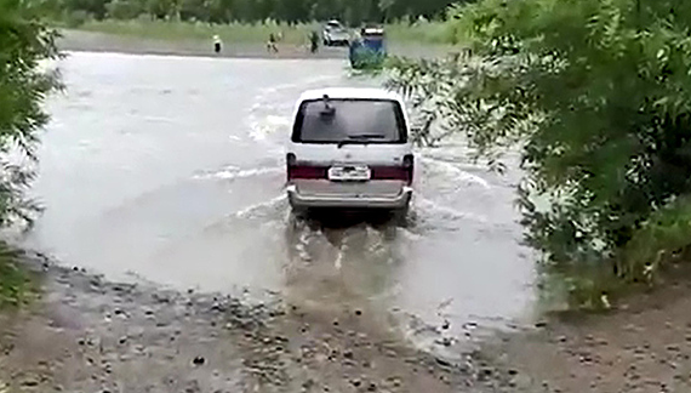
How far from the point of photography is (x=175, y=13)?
5606 cm

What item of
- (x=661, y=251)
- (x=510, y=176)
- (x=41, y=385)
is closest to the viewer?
(x=41, y=385)

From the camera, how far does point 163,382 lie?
8.01 meters

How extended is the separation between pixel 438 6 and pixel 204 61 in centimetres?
3549

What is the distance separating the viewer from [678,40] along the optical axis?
389 inches

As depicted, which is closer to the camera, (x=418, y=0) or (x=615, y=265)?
(x=615, y=265)

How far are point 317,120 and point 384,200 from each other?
1.28m

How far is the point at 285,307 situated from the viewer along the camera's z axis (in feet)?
37.9

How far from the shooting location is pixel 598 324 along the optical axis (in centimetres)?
929

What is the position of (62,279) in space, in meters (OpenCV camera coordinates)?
(-2.87, 0.84, 12.55)

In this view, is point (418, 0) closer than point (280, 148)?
Yes

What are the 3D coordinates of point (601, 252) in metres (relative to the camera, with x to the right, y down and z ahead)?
(2.38, 0.52, 11.52)

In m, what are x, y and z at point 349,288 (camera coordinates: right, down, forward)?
(0.04, 0.94, 12.79)

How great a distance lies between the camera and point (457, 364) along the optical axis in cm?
880

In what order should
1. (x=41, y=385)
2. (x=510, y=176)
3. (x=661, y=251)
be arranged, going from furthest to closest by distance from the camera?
(x=510, y=176), (x=661, y=251), (x=41, y=385)

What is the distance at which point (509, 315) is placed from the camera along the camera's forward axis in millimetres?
10967

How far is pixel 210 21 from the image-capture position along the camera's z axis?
54260mm

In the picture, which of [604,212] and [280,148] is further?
[280,148]

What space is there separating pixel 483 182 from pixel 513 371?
37.8 ft

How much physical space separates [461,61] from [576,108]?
1.28 m

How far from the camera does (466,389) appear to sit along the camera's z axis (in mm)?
7909

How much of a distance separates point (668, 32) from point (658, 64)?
0.89 ft

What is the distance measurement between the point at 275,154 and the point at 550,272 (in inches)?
463
